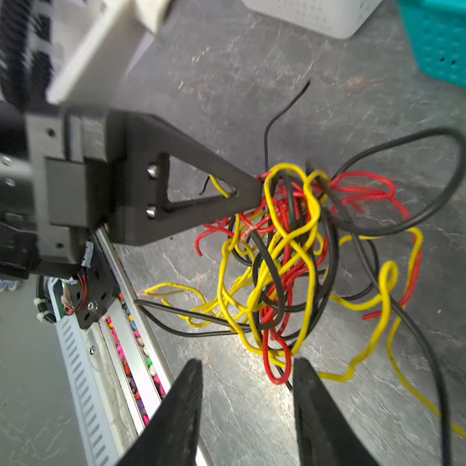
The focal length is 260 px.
Operator: For someone standing behind the camera and looking the same way, is the white basket @ (334, 18) to their right or left?
Robot: Right.
Operator: Which border of the frame, right or left, lies furthest from the white basket @ (334, 18)?
Robot: Left.
